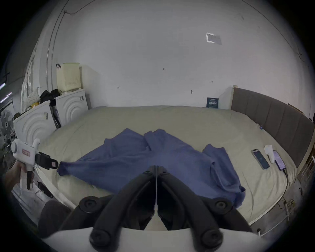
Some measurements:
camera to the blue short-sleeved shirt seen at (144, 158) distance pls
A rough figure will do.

33 cm

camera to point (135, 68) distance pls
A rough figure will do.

103 cm

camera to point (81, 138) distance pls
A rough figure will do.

48 cm

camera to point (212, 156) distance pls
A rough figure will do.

32 cm

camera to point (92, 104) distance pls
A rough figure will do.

133 cm

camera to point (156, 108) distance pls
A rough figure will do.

102 cm

